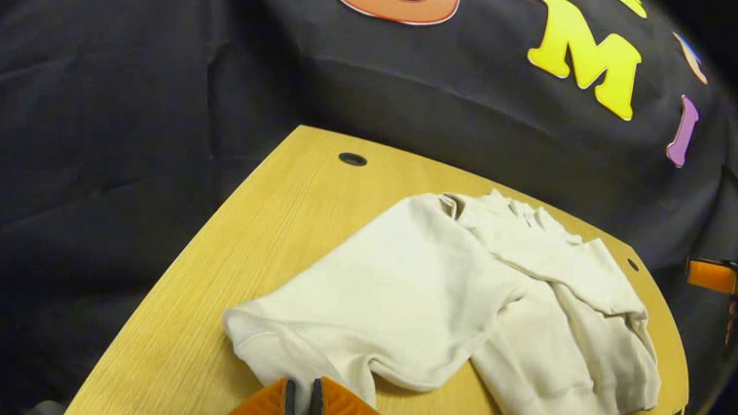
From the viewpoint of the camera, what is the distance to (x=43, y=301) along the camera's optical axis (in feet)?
1.31

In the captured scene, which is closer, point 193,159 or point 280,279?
point 280,279

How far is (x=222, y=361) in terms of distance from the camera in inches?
6.94

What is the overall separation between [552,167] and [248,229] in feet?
2.36

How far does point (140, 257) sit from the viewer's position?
61.5 centimetres

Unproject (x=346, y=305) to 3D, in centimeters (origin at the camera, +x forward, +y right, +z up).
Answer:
(24.0, -1.7, -9.0)

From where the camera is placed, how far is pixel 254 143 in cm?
71.7

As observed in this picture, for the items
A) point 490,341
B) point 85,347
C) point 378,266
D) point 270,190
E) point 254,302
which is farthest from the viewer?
point 85,347

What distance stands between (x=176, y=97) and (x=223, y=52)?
0.16 meters

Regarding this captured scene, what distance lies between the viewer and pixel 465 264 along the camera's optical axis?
0.32 metres

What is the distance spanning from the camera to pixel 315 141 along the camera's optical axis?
614 millimetres

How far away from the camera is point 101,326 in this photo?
0.56m

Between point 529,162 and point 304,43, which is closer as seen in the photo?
point 304,43

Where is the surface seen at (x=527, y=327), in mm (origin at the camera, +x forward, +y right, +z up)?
(262, 165, -125)

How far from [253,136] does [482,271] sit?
0.62 meters

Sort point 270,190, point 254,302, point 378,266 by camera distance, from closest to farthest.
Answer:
point 254,302, point 378,266, point 270,190

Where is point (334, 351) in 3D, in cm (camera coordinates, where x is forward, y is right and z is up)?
(18.1, -2.0, -10.5)

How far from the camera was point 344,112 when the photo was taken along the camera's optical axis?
684 millimetres

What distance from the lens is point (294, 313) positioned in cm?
21.1

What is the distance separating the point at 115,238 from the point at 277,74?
0.57 m

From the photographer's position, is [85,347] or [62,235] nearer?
[62,235]

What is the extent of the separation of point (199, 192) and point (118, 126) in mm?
296

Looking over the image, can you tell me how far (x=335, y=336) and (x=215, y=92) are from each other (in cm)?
66.7
